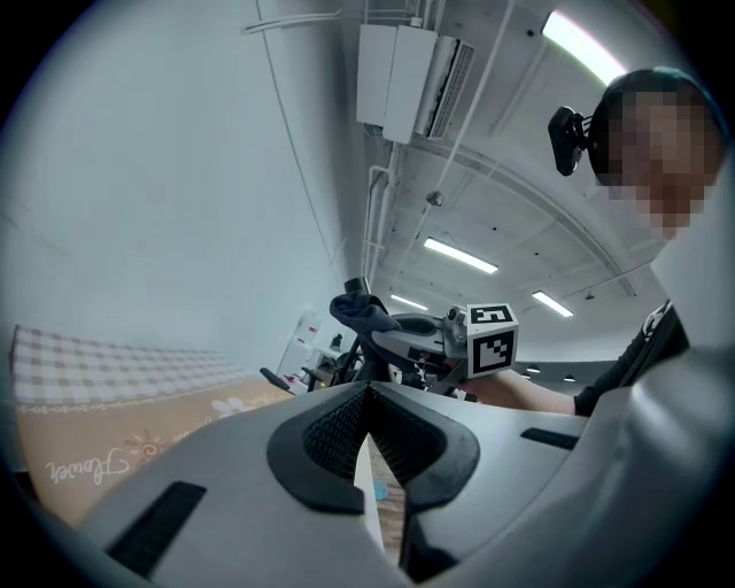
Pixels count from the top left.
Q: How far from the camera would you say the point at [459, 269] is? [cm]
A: 413.0 centimeters
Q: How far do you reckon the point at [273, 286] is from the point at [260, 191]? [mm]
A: 797 millimeters
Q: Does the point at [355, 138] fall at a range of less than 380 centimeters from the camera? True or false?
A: True
